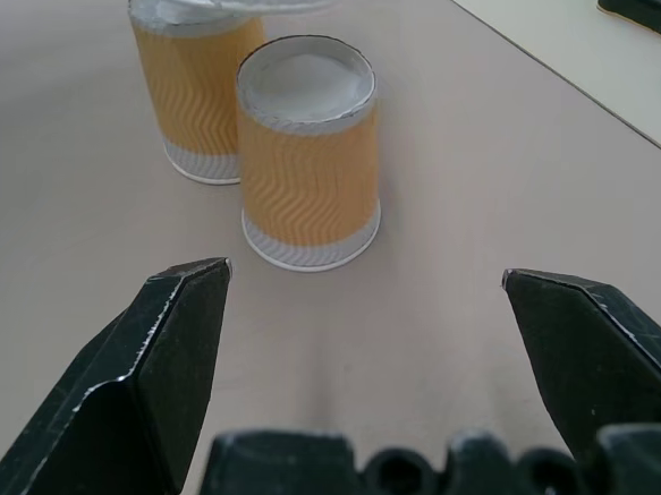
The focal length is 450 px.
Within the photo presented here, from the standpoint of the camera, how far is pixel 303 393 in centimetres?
19.3

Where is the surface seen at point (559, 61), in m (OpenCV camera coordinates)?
(0.172, -0.140, 0.333)

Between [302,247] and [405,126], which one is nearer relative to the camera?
[302,247]

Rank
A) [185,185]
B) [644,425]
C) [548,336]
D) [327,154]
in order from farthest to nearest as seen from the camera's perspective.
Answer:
[185,185] > [327,154] > [548,336] > [644,425]

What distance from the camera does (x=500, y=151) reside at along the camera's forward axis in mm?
279

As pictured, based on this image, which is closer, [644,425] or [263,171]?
[644,425]

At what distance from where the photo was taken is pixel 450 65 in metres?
0.330

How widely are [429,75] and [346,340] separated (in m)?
0.213

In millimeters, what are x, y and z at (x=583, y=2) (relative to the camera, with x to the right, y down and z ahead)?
(219, -212, 382)

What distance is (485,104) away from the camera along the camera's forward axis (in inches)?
11.99

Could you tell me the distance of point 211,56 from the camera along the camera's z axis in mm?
198

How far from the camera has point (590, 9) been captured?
1.235 feet

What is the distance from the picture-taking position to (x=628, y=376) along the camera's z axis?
0.209 ft

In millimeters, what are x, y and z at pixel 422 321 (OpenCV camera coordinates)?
(44, 35, 213)

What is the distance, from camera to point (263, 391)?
0.634 ft

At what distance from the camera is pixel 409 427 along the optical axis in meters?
0.185

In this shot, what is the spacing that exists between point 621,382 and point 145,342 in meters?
0.069

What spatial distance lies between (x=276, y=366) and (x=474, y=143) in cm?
18.5

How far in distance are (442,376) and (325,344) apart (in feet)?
0.178

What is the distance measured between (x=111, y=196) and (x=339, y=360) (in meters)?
0.159

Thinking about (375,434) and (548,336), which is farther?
(375,434)

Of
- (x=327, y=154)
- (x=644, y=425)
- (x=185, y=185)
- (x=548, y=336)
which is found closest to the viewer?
(x=644, y=425)

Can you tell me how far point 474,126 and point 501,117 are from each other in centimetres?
2.3
